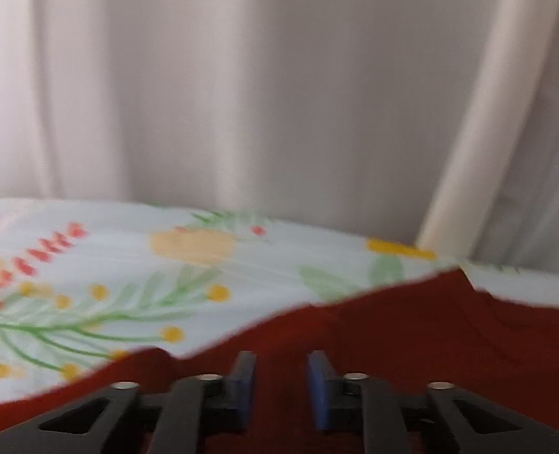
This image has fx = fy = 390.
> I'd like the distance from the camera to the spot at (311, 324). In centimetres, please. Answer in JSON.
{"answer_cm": 21.8}
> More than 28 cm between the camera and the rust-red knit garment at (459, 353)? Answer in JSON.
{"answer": false}
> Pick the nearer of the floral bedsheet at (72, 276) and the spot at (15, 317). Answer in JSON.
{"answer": "spot at (15, 317)"}
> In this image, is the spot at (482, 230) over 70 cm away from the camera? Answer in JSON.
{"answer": false}
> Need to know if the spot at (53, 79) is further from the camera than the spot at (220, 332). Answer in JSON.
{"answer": true}
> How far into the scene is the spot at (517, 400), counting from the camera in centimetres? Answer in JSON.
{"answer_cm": 18.1}
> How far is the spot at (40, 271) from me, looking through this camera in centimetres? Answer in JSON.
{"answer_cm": 25.0}
